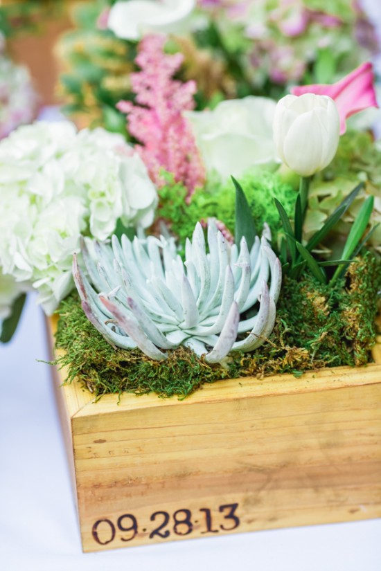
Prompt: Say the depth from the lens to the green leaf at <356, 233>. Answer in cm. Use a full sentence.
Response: From where the picture was taken, the green leaf at <356, 233> is about 58.7 centimeters away.

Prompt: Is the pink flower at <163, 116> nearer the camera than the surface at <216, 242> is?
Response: no

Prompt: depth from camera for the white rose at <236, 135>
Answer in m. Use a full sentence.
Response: The z-distance from the camera to the white rose at <236, 135> is 0.640 meters.

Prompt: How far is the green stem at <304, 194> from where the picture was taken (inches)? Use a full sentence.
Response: The green stem at <304, 194> is at a depth of 23.1 inches.

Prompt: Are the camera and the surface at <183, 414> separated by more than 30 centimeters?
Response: yes

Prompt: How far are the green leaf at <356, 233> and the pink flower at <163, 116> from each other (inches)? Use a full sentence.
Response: The distance of the green leaf at <356, 233> from the pink flower at <163, 116> is about 6.8 inches.

